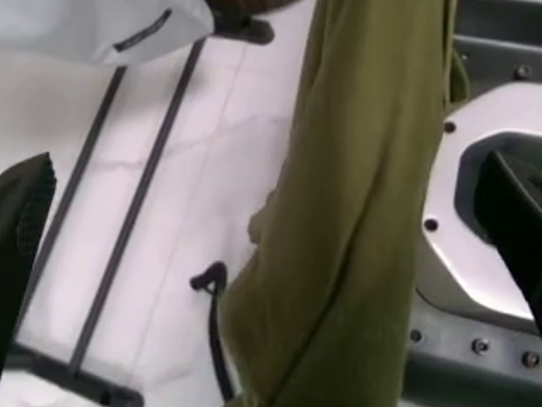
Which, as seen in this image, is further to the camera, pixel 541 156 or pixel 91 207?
pixel 91 207

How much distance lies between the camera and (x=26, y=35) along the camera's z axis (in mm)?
625

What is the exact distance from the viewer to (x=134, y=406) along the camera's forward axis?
3.024 ft

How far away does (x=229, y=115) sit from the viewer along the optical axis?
1068 mm

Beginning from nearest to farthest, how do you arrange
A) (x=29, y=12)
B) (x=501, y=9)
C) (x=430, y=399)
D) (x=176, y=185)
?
(x=430, y=399) < (x=501, y=9) < (x=29, y=12) < (x=176, y=185)

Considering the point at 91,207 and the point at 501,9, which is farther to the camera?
the point at 91,207

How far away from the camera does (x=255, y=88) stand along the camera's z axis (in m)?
1.078

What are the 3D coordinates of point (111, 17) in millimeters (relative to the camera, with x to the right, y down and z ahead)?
(-202, -237, 685)

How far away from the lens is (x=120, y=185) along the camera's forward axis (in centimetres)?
105.7

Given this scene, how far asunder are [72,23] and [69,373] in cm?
60.3

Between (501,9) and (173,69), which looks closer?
(501,9)

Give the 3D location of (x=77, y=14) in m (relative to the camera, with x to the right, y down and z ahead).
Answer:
(-0.234, -0.230, 0.649)

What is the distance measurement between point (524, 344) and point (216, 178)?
0.767 m

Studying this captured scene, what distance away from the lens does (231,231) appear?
0.998 m

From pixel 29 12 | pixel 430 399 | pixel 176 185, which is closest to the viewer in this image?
pixel 430 399

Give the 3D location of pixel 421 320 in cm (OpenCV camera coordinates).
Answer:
(8.3, 6.5, 32.1)

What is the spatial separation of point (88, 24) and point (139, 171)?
0.419 metres

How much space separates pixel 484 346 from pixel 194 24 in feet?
1.940

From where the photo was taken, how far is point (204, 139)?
41.71 inches

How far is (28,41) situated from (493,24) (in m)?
0.511

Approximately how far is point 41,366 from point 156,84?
1.898 feet

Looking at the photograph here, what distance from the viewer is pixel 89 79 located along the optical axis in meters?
1.136

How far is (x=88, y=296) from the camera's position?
0.999m
